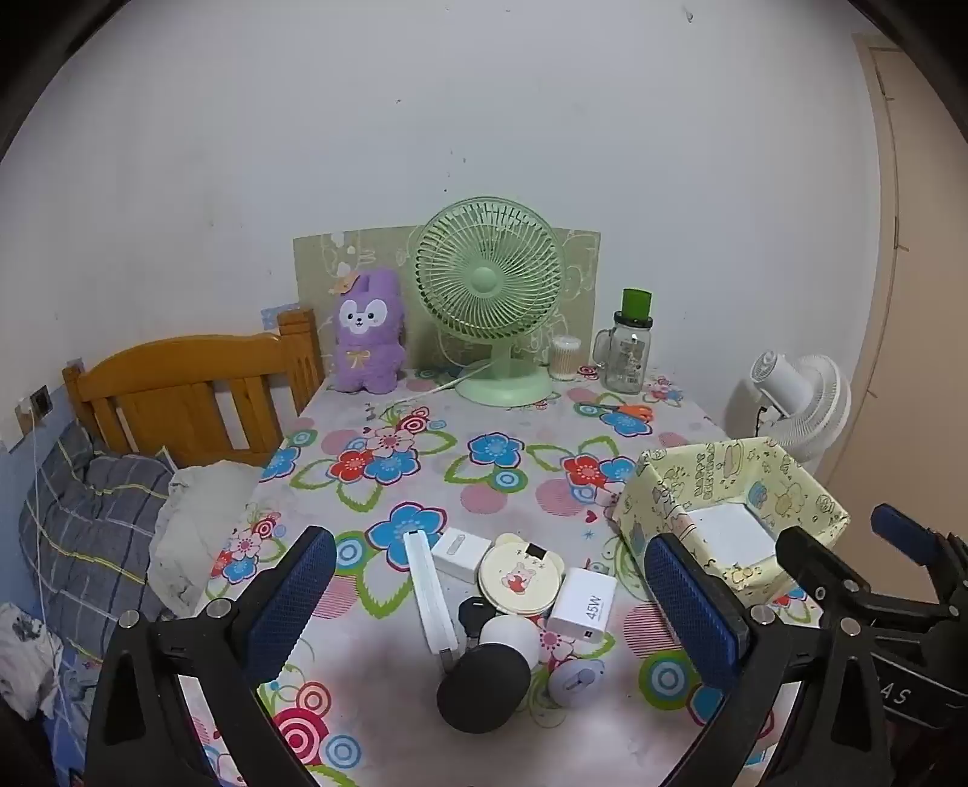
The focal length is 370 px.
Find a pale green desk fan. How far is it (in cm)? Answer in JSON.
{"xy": [489, 266], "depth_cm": 45.5}
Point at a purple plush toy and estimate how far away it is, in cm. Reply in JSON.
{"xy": [371, 356], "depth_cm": 61.1}
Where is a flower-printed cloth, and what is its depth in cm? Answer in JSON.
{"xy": [371, 471], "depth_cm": 45.3}
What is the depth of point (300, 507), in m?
0.39
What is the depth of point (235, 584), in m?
0.28
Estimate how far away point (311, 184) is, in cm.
53.5
